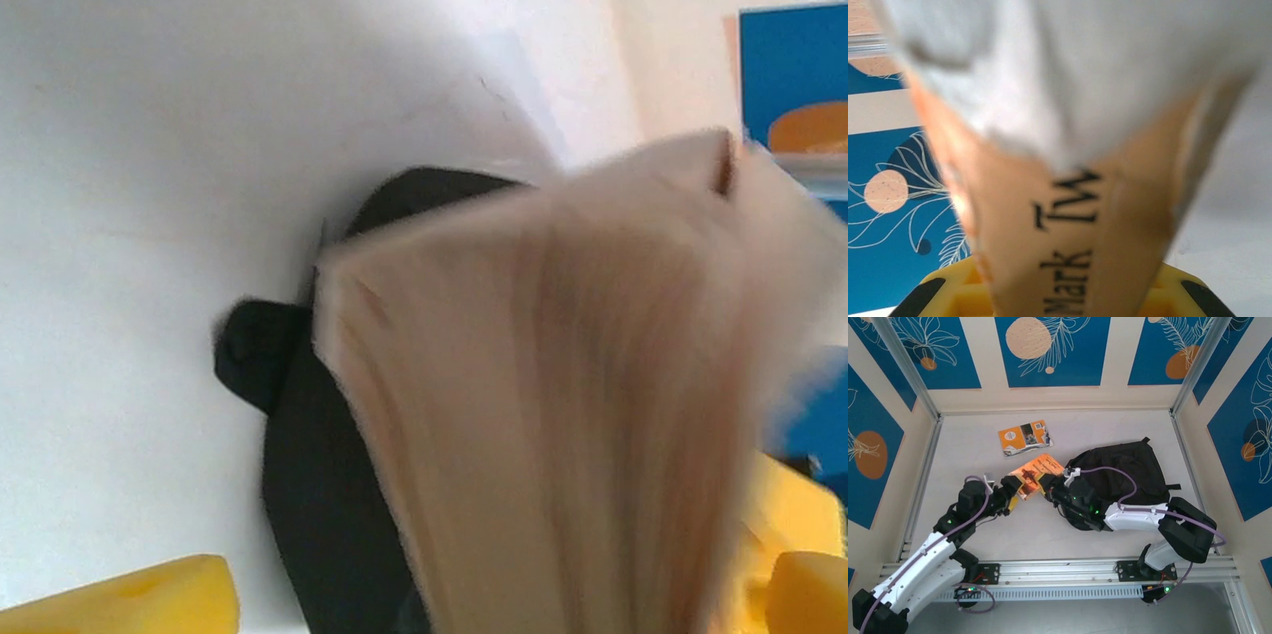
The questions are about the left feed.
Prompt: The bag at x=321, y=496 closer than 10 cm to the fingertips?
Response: No.

